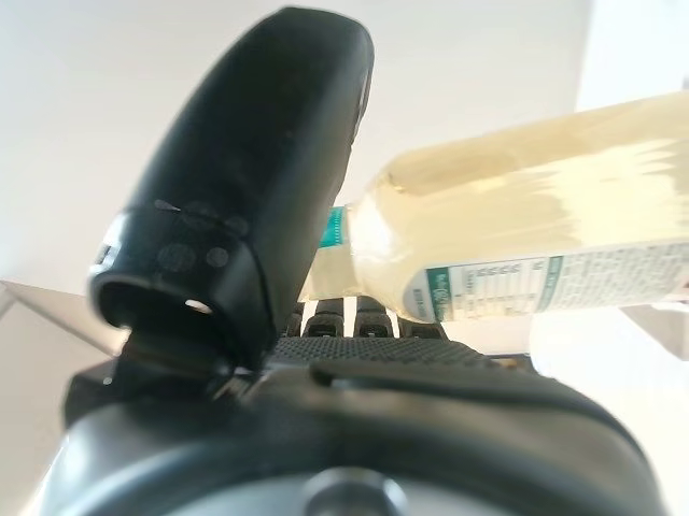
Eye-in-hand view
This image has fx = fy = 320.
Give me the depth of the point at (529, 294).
0.090 metres
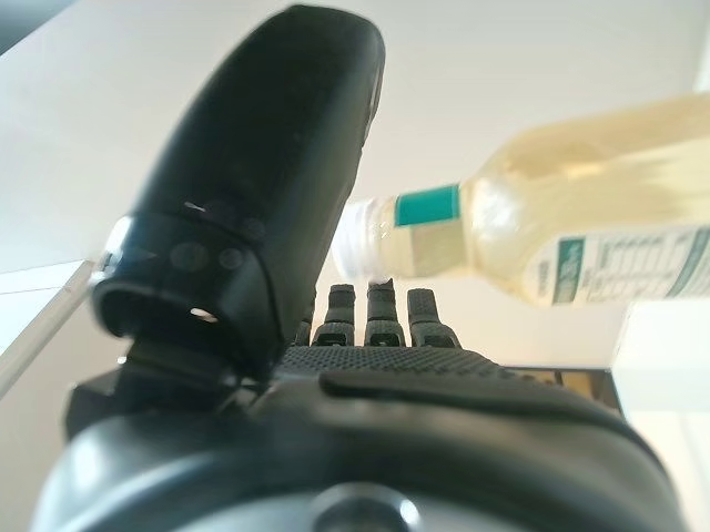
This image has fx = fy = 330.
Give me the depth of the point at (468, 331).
0.488 metres
